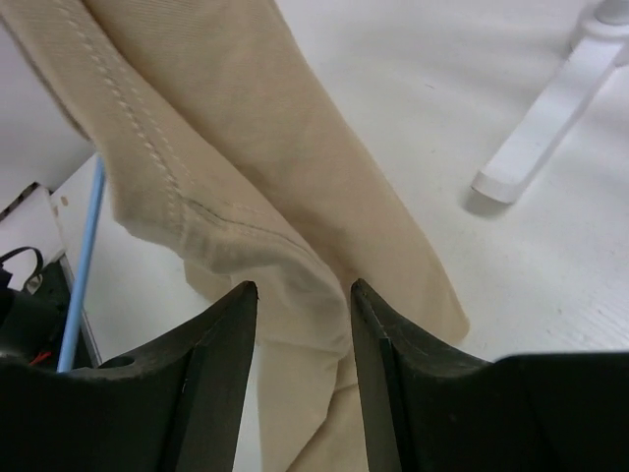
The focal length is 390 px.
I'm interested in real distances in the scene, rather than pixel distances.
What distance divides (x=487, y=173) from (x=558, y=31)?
178 millimetres

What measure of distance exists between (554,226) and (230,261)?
241 mm

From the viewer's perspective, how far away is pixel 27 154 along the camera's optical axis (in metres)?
0.584

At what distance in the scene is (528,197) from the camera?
28.5 cm

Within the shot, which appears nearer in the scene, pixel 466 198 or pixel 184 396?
pixel 184 396

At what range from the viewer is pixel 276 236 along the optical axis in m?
0.132

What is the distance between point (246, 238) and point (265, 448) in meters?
0.202

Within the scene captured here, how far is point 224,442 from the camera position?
0.275ft

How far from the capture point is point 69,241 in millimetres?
518

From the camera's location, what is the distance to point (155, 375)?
0.211 ft

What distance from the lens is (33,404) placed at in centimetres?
3.4

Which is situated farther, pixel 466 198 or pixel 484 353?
pixel 466 198

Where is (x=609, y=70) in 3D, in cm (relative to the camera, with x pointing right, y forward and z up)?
(22.5, 29.4, 12.9)

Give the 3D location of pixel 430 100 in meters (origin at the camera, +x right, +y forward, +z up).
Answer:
(0.109, 0.369, 0.132)

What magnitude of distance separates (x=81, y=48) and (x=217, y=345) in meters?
0.083

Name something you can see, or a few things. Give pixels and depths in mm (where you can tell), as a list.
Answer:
- t-shirt (247, 148): 146 mm
- hanger (83, 256)

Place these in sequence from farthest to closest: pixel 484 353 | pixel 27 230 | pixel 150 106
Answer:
1. pixel 27 230
2. pixel 484 353
3. pixel 150 106

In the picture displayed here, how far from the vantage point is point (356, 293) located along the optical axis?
0.429 ft
